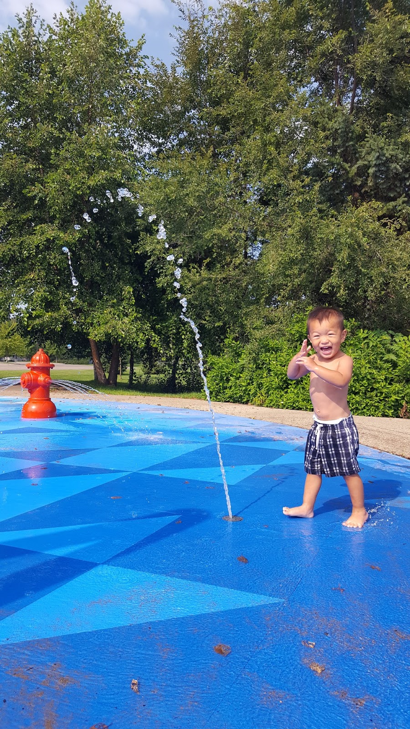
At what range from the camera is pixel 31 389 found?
8.45 metres

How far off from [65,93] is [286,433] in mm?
12462

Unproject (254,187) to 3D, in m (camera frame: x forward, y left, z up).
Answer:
(15.15, -1.47, 5.26)

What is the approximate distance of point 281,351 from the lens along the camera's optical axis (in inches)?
453

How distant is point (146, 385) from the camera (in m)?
18.7

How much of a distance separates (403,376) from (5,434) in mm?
7064

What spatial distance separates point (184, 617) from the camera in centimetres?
230

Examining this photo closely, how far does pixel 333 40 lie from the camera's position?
49.0ft

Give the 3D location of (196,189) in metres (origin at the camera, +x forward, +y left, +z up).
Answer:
(13.39, 0.22, 4.62)

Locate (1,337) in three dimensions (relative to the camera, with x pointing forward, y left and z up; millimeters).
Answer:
(40531, 16226, 2126)

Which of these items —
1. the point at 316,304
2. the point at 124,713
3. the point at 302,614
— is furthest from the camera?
the point at 316,304

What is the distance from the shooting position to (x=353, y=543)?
10.7 feet

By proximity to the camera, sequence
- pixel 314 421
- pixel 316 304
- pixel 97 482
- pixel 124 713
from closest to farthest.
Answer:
pixel 124 713 → pixel 314 421 → pixel 97 482 → pixel 316 304

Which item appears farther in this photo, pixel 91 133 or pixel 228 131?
pixel 228 131

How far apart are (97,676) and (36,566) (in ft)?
3.66

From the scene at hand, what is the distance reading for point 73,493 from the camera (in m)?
4.28

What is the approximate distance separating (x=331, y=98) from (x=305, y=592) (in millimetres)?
17079

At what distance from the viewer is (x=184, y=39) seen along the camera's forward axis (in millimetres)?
18078

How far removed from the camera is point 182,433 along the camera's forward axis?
7.70 meters

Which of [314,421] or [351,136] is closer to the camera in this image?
[314,421]

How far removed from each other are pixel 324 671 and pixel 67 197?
45.6ft

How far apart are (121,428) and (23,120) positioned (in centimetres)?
1209

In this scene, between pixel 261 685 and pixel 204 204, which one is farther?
pixel 204 204
